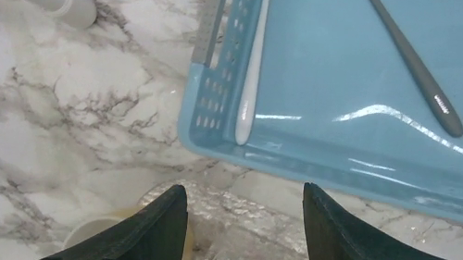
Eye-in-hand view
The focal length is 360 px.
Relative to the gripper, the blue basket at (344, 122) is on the right.
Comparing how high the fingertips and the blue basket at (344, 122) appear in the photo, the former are lower.
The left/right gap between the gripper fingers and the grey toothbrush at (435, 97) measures 16 centimeters right.
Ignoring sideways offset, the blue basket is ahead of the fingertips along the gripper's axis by 15 centimeters.
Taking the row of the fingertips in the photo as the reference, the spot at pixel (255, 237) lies below it.
